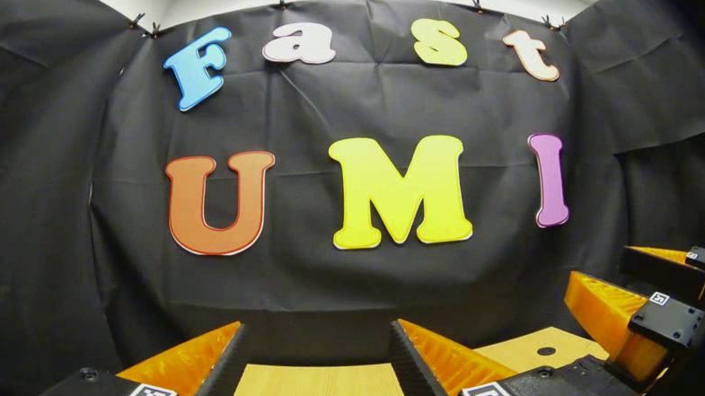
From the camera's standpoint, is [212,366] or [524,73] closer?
[212,366]

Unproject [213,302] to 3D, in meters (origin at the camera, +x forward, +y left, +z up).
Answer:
(0.585, 0.328, -0.282)

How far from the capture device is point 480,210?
0.66 m

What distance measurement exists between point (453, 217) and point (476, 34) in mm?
711

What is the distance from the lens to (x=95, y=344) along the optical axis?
1.485 ft

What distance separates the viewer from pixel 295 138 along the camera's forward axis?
2.215 feet

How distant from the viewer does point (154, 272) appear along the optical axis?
592mm

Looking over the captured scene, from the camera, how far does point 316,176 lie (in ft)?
2.15

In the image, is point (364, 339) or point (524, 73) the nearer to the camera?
point (364, 339)

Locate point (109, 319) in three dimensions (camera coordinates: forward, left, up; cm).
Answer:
(52.9, 69.0, -39.3)

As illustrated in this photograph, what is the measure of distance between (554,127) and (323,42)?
2.327 ft

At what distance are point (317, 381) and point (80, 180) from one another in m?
0.88

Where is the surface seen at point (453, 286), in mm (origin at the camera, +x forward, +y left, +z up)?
(616, -241, -232)

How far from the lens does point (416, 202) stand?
647 mm

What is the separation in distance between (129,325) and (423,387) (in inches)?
34.53

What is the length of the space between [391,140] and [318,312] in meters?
0.48

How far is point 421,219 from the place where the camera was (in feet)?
2.11

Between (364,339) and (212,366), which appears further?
(364,339)

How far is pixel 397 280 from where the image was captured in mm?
609

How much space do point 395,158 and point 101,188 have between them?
2.725ft

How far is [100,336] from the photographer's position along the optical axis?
18.81 inches
